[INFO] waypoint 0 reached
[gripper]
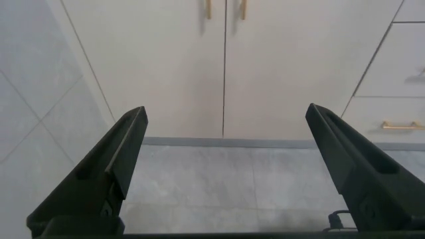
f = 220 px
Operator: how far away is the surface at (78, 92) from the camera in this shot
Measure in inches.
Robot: 24.8
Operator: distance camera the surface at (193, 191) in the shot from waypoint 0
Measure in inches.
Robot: 30.6
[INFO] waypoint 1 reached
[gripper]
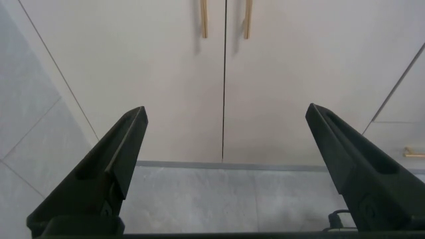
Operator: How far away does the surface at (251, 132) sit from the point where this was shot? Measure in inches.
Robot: 23.9
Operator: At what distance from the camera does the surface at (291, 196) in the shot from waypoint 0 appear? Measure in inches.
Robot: 29.8
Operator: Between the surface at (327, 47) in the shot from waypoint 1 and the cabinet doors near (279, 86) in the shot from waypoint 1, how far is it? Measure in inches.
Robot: 4.8
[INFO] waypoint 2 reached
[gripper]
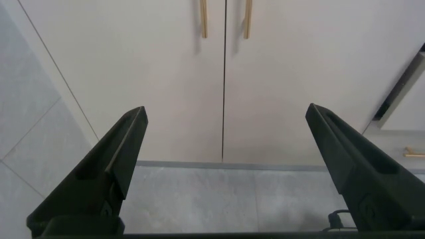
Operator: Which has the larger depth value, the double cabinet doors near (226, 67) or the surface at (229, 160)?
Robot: surface at (229, 160)
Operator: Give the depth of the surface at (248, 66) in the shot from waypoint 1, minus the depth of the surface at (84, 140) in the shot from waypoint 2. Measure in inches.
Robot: -7.5
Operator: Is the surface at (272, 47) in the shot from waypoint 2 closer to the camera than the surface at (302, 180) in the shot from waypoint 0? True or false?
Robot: True
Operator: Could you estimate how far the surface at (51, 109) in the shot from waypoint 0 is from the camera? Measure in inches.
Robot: 21.4
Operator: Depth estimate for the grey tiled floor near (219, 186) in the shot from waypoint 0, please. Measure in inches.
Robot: 31.0
